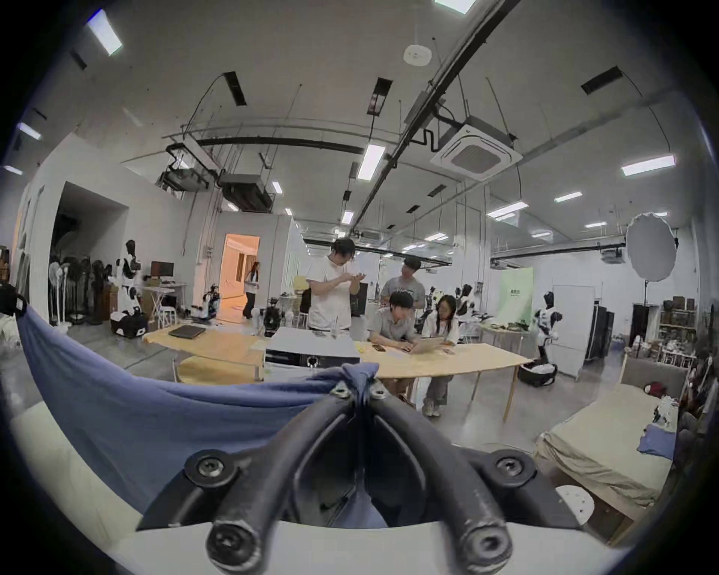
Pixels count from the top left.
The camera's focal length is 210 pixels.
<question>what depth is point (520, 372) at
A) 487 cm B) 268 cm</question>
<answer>B) 268 cm</answer>
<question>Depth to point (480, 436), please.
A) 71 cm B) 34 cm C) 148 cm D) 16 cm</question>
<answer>C) 148 cm</answer>
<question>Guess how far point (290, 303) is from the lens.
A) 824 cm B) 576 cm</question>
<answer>B) 576 cm</answer>
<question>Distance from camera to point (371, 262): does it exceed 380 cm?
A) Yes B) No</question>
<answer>A) Yes</answer>
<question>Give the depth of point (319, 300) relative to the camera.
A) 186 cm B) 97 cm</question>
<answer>A) 186 cm</answer>
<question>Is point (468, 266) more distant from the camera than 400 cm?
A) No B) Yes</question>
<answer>B) Yes</answer>
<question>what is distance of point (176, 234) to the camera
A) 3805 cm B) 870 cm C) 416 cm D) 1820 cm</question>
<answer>C) 416 cm</answer>
